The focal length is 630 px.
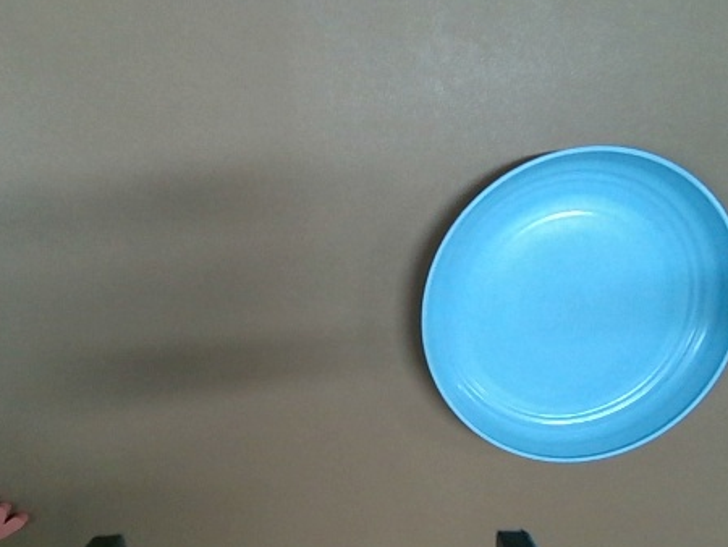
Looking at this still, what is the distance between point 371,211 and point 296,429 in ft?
0.50

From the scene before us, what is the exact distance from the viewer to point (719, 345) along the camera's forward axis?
0.39 metres

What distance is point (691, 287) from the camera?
1.286ft

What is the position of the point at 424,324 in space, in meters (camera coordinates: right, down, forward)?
(0.036, 0.031, 0.372)

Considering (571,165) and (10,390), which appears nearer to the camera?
(571,165)

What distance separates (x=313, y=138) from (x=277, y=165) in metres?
0.03

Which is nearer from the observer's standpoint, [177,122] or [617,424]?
[177,122]

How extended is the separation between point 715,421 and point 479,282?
19.8 cm

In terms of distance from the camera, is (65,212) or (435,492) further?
(435,492)

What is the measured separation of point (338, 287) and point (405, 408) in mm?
93

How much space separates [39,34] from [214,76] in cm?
9.8

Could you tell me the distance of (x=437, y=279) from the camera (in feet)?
1.23

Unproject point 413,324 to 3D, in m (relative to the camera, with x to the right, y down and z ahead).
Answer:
(0.031, 0.033, 0.398)

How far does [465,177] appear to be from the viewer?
1.248ft

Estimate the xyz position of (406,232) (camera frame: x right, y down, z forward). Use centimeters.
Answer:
(2.6, -2.5, 38.6)

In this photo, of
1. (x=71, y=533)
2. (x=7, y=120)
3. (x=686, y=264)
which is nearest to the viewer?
(x=7, y=120)

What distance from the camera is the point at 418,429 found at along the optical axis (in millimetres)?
414

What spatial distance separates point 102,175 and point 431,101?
0.20m

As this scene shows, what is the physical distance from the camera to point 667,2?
36.5 centimetres

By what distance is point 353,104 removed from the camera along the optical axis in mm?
369

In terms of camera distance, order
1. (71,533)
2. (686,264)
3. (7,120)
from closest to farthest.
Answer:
(7,120), (686,264), (71,533)

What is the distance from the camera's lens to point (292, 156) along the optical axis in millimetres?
373

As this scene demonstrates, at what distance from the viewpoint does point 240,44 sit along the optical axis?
359mm
